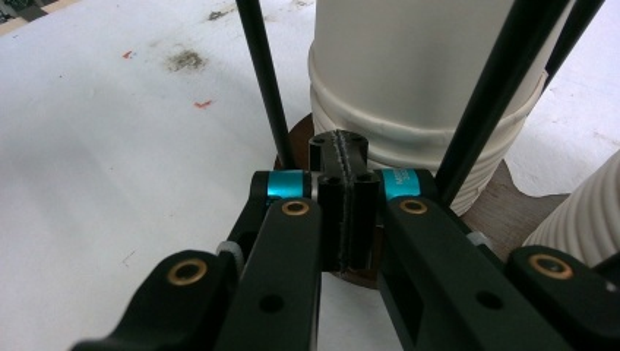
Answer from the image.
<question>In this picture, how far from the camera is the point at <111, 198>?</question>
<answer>~16.8 centimetres</answer>
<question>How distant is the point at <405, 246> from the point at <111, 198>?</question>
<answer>~16.1 centimetres</answer>
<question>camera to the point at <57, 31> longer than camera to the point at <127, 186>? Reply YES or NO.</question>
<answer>YES</answer>
